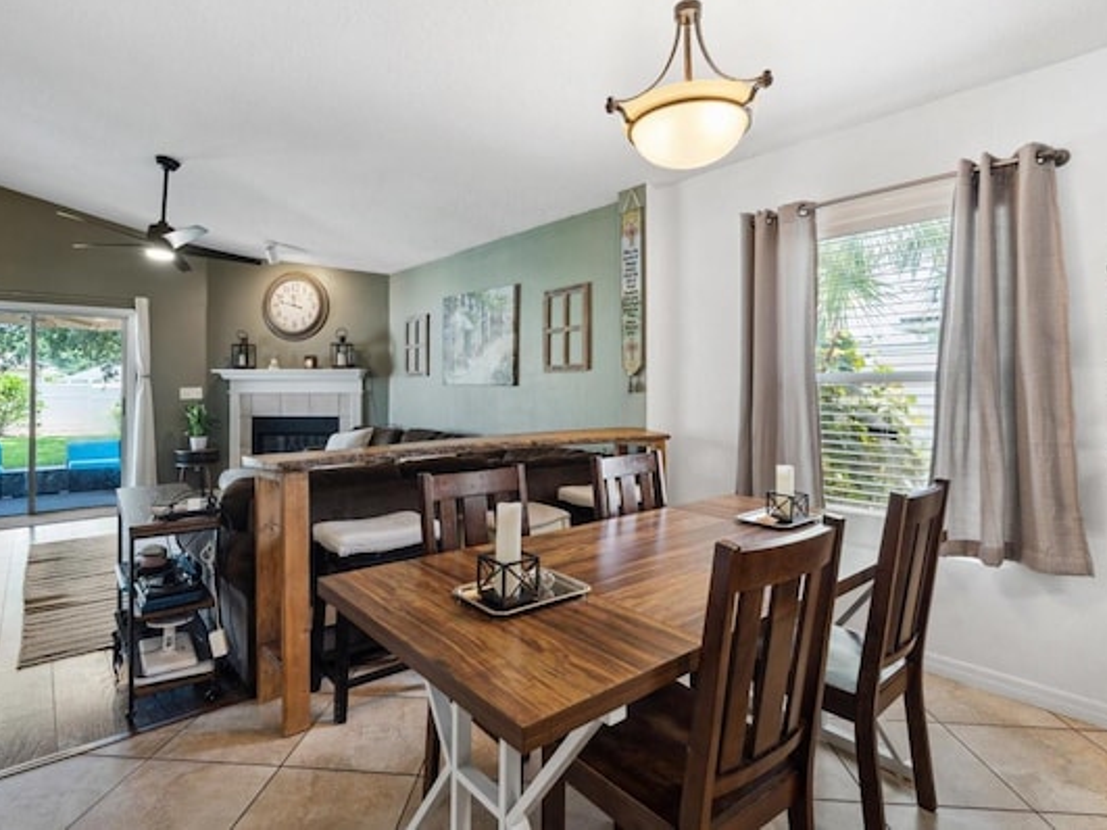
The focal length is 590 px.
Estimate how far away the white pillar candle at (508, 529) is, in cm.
139.1
